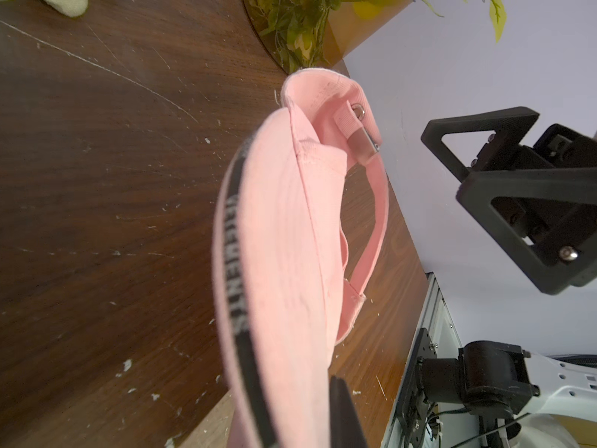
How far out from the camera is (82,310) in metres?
0.141

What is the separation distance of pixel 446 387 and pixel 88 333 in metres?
0.440

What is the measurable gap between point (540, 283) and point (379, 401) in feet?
0.843

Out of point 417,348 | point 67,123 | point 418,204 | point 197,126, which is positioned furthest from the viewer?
point 418,204

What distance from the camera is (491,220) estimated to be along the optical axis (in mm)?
131

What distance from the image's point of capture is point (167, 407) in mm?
152

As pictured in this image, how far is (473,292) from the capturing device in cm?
58.1

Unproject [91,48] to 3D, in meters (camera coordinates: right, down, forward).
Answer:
(-0.141, -0.112, 0.191)

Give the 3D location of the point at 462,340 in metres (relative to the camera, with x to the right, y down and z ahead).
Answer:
(0.443, 0.292, 0.630)

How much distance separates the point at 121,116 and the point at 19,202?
0.081 meters

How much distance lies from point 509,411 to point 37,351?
48.2cm

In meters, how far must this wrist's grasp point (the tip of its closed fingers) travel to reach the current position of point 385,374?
0.307

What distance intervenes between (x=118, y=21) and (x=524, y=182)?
292 mm

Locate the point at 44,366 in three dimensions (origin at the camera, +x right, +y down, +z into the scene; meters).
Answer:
(-0.122, 0.065, 0.124)

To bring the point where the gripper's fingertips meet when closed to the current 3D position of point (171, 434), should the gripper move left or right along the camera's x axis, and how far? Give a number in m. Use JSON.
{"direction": "left", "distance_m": 0.083}

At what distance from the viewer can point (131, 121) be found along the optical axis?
7.64 inches

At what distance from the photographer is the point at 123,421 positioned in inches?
5.37

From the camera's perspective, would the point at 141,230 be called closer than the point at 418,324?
Yes

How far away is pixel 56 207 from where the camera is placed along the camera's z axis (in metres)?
0.149

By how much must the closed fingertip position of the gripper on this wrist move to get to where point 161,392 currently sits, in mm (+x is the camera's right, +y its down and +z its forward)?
(-90, 39, 62)

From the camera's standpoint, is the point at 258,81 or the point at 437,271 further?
the point at 437,271

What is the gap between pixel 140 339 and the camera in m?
0.154

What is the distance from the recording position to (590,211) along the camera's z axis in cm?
12.1

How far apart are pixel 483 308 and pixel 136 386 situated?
0.710 m

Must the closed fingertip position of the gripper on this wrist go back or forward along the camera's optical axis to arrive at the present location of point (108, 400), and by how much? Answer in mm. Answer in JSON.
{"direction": "forward", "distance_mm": 44}

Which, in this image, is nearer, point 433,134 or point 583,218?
point 583,218

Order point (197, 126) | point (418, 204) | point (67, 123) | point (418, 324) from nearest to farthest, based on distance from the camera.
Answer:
point (67, 123), point (197, 126), point (418, 324), point (418, 204)
